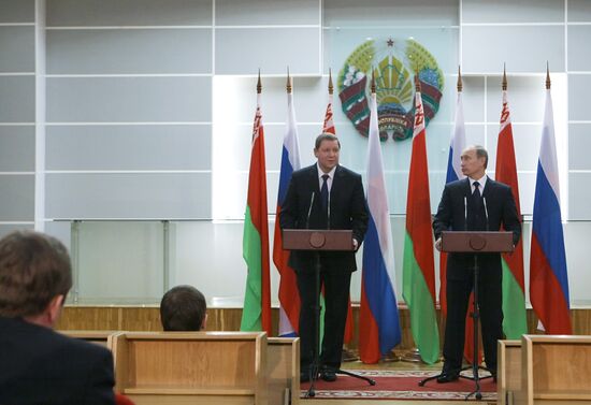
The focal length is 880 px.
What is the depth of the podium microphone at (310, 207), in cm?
551.2
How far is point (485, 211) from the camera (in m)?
5.520
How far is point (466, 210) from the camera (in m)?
5.531
